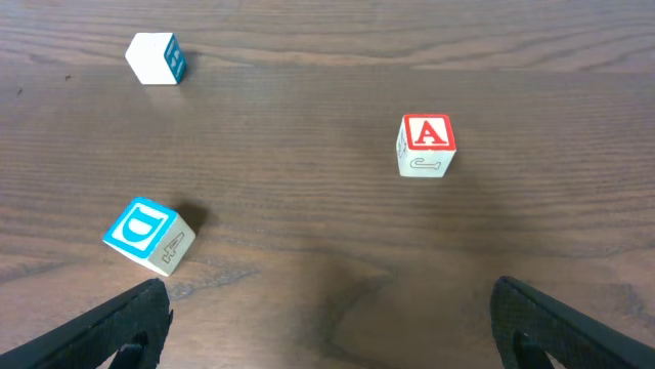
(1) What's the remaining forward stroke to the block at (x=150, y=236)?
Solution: About 7.4cm
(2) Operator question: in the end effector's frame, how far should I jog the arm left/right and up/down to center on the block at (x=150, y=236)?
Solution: 9.2cm to the left / 2.6cm down
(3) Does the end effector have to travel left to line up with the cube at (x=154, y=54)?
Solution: Yes
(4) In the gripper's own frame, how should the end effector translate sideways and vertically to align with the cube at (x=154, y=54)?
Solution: 13.2cm to the left / 5.6cm up
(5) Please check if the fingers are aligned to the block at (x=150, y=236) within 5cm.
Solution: No
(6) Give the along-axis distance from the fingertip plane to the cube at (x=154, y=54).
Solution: About 19.8cm
